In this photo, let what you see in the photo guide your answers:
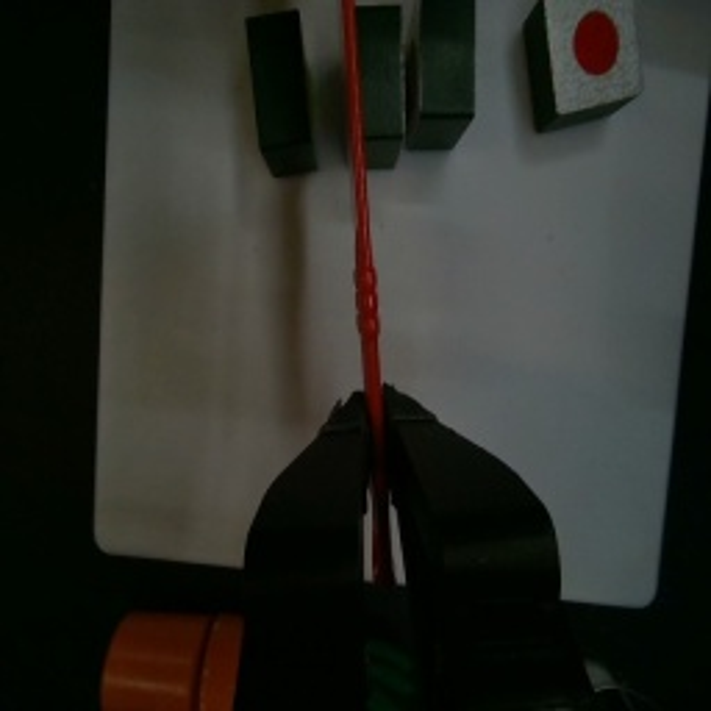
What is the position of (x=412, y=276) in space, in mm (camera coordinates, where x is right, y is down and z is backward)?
(24, -27, -196)

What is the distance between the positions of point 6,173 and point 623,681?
339 mm

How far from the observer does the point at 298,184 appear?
19.3cm

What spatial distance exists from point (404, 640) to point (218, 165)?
0.615 feet

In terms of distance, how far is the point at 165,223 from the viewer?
0.193 meters

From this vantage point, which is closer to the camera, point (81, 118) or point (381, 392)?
point (381, 392)

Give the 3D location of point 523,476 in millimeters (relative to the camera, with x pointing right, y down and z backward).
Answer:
(78, 42, -203)

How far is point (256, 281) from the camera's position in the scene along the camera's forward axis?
195 millimetres

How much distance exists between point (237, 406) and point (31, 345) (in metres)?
0.096

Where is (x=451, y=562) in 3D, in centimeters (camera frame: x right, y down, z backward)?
(1.5, 2.5, -7.1)

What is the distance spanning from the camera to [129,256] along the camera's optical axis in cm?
19.4

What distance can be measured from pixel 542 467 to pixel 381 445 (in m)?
0.122

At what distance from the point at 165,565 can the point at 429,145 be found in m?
0.187

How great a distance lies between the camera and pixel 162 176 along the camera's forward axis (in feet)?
0.629

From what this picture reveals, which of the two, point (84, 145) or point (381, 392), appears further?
point (84, 145)

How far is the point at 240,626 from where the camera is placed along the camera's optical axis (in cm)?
19.5

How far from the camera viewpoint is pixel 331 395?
0.654 ft

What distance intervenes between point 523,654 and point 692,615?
0.208 metres

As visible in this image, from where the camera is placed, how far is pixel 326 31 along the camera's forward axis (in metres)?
0.188

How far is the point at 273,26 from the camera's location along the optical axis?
154 mm
